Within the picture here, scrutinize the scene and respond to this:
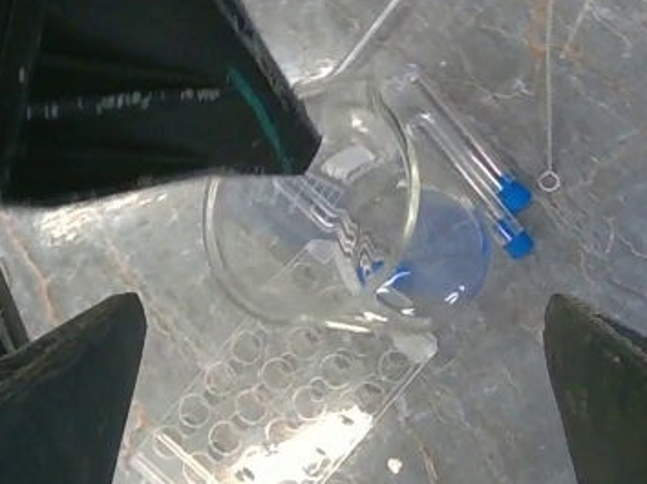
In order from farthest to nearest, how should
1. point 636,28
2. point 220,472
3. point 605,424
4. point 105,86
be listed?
point 220,472 > point 636,28 > point 105,86 > point 605,424

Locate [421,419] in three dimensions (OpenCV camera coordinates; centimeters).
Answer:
(4.8, 8.6, 35.2)

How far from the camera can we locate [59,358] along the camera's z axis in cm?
10.8

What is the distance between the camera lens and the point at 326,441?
35.7 cm

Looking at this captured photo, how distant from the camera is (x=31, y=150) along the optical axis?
5.49 inches

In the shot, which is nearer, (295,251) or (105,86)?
(105,86)

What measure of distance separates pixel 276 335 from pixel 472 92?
0.506 ft

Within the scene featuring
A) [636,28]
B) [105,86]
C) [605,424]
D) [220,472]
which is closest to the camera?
[605,424]

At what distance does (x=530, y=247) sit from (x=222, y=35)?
9.01 inches

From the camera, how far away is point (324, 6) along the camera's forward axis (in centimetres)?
35.6

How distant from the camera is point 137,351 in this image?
14.8cm

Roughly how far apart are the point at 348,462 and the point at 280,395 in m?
0.047

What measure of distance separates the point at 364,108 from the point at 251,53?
209 millimetres

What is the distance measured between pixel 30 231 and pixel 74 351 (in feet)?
0.954

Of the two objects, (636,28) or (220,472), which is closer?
(636,28)

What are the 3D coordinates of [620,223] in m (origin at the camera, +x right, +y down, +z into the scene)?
(0.143, -0.009, 0.337)

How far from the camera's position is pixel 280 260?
36.0 centimetres

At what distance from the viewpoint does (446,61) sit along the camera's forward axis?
1.141 ft

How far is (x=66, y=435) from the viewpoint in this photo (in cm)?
11.0

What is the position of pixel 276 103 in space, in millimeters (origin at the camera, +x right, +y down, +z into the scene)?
(-11, -32, 163)

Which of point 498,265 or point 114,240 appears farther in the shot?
point 114,240

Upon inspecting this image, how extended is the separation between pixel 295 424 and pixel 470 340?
0.315 feet

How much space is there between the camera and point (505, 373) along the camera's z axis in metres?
0.346
